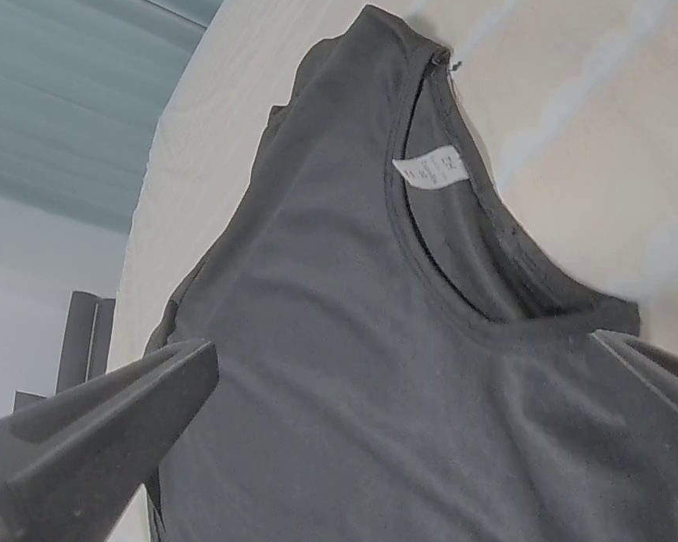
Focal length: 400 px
The z-distance from the camera to pixel (530, 494) is 13.2 centimeters.
The z-distance from the camera to pixel (95, 64) is 153.4 centimeters.
The z-distance from the camera to pixel (483, 501) is 15.2 centimeters.
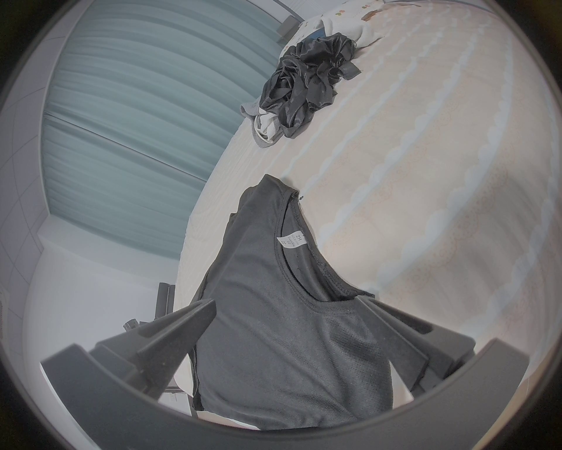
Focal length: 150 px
The z-distance from the camera to pixel (159, 129) is 103.4 centimeters.
The z-distance from the camera to pixel (292, 332) is 15.2 centimeters.
The z-distance from the camera to pixel (396, 175) is 12.3 centimeters.
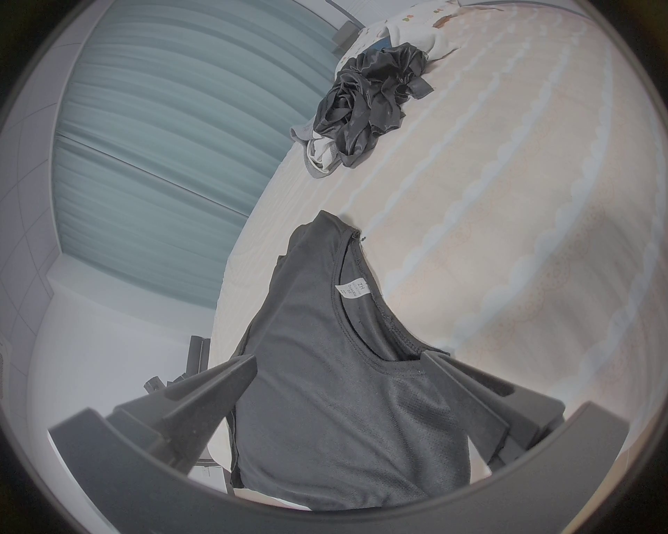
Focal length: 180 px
The z-distance from the camera to pixel (246, 233) is 105.8 centimeters.
The z-distance from the camera to pixel (373, 255) is 20.2 centimeters.
The z-distance from the camera to pixel (347, 431) is 13.7 centimeters.
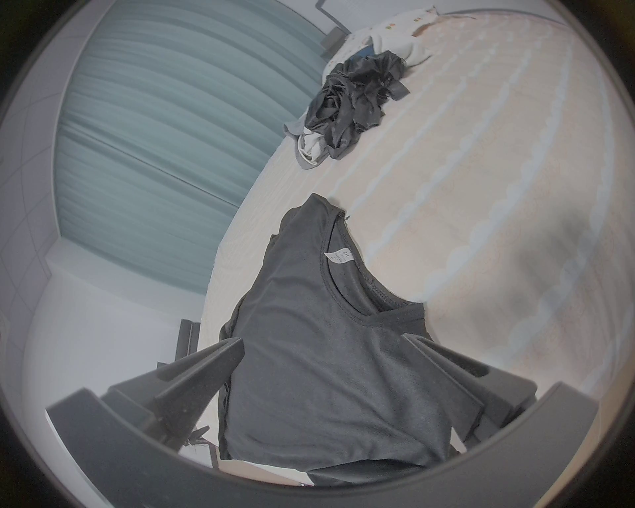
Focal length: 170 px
The z-distance from the camera to pixel (221, 381) is 6.4 centimeters.
The z-distance from the camera to pixel (294, 201) is 42.2 centimeters.
The z-distance from the camera to pixel (177, 215) is 146.3 centimeters.
